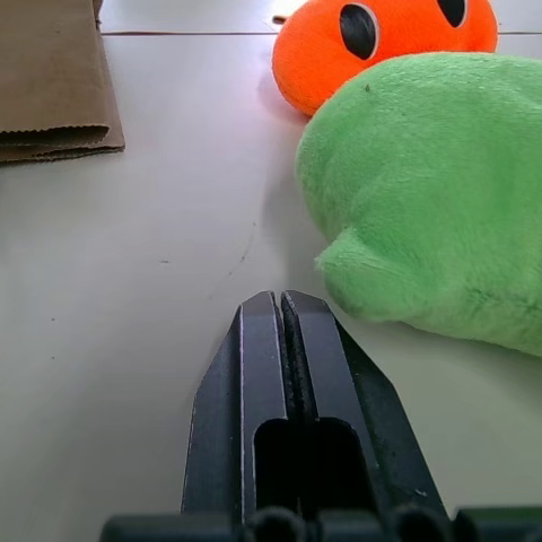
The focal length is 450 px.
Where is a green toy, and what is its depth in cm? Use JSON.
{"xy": [456, 203], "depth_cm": 9.1}
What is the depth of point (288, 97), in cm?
17.3
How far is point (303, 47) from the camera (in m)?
0.164
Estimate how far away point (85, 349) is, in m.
0.110
